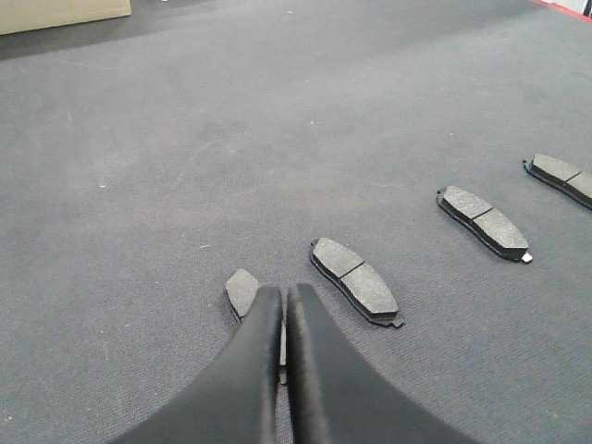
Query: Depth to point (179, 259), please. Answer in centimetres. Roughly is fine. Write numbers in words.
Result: forty-five centimetres
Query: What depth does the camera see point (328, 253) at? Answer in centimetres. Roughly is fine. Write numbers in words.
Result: forty-three centimetres
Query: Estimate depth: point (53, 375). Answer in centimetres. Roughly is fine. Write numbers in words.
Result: thirty-six centimetres
